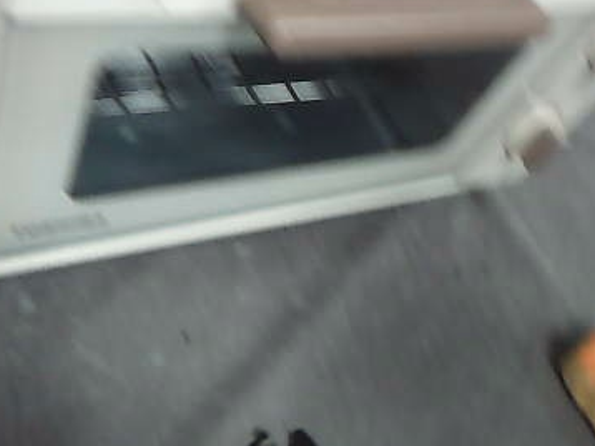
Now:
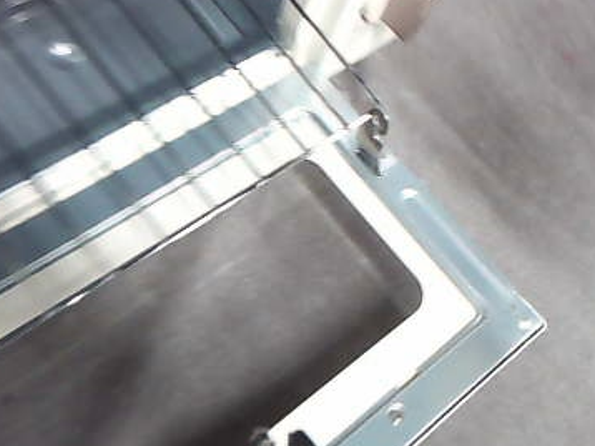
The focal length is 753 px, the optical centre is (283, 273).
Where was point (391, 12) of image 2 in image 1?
[529, 151]
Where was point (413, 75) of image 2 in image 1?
[516, 211]
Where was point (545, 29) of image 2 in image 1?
out of view
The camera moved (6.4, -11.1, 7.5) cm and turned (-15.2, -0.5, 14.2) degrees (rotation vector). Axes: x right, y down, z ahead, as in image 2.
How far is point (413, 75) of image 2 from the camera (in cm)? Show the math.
Same point in image 1: (516, 211)
Lens distortion: small
Without the rotation = (516, 211) rotated by (15.2, 0.5, -14.2) degrees = (490, -60)
Disparity in y = -60 - 75 = -135 px
Pixels from centre = -60 - 273 = -333 px
Depth = (focal length · move down - pixels from centre · move ahead) / disparity = (753 · (-11.1) - (-333) · 7.5) / (-135) = (-8358.3 - (-2497.5)) / (-135) = -5860.8 / (-135) = 43.4 cm
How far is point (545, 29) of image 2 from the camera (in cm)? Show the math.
Same point in image 1: out of view, so can't triangulate
Depth ≈ 46.5 cm
